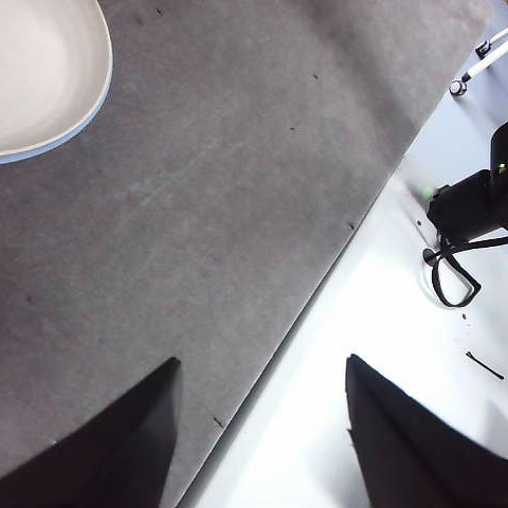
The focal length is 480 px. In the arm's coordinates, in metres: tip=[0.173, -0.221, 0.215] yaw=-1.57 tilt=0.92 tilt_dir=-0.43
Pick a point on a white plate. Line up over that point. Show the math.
White plate: pixel (16, 71)
Going straight down, the gripper lands at: (103, 437)
Offset right in the picture: about -0.091 m
Offset up in the picture: about 0.219 m
Picture right, in the arm's axes = (cos(yaw), sin(yaw)) = (cos(-1.57), sin(-1.57)) = (0.001, -1.000)
Picture up, in the arm's axes = (-sin(yaw), cos(yaw)) = (1.000, 0.001)
Move = offset right * picture right + offset up * picture up = -0.091 * (0.001, -1.000) + 0.219 * (1.000, 0.001) = (0.219, 0.091) m
New position = tip + move = (0.173, -0.221) + (0.219, 0.091) = (0.392, -0.130) m
Distance to move = sqrt(0.219^2 + 0.091^2) = 0.237 m
Lined up before moving (within 0.02 m)? 0.237 >= 0.02, so no
